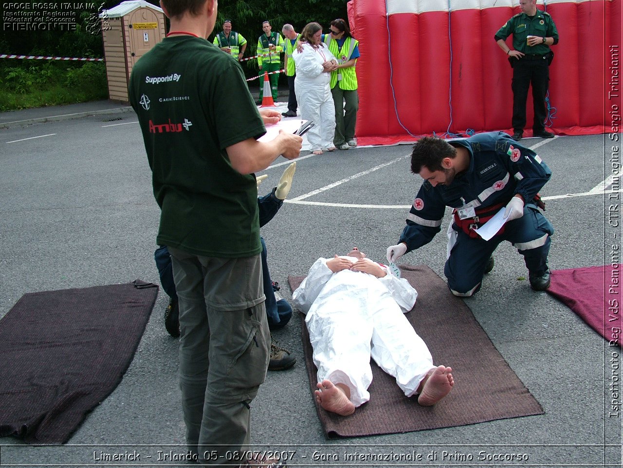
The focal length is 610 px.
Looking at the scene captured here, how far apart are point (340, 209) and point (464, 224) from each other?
90.3 inches

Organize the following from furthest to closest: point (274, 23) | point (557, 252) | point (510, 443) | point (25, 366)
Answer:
point (274, 23), point (557, 252), point (25, 366), point (510, 443)

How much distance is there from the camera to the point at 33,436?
295 cm

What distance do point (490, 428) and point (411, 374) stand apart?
467mm

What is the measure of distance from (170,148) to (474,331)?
240 centimetres

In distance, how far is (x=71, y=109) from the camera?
16391mm

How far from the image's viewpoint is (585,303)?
4.00 meters

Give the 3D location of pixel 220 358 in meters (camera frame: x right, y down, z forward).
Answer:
(-0.35, 0.47, 2.33)

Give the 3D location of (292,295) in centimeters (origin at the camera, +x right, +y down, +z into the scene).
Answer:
(-13, 44, 436)

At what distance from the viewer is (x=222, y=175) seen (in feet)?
7.23

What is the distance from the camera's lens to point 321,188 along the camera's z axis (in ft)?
24.5

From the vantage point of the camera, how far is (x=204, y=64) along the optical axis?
207 centimetres

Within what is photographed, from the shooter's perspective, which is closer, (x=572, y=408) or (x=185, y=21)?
(x=185, y=21)

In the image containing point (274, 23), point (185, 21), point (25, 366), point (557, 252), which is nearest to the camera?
point (185, 21)

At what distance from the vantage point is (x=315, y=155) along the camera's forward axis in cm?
957

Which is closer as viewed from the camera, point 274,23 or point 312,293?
point 312,293

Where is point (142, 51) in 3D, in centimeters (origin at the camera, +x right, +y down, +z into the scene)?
(-460, -497, 1664)

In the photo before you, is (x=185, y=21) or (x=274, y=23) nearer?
(x=185, y=21)

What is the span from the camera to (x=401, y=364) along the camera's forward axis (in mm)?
3262

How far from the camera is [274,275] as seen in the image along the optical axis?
16.2 feet

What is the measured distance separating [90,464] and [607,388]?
8.43 ft

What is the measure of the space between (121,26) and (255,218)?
15880mm

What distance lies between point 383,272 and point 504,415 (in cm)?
129
